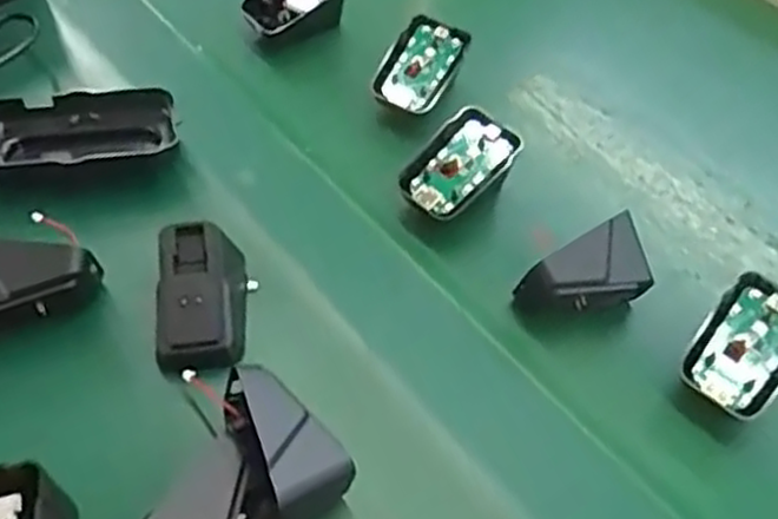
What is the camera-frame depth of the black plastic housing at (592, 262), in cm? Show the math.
Opposite edges: (514, 306), (638, 237)
True size across the line of sight ≈ 7.4 cm
Size in the image = √((638 − 514)² + (306 − 237)²) = 142 px
Focal length ≈ 820 px
Depth = focal length × true size ÷ size in the image = 820 × 7.4 ÷ 142 = 42.7 cm
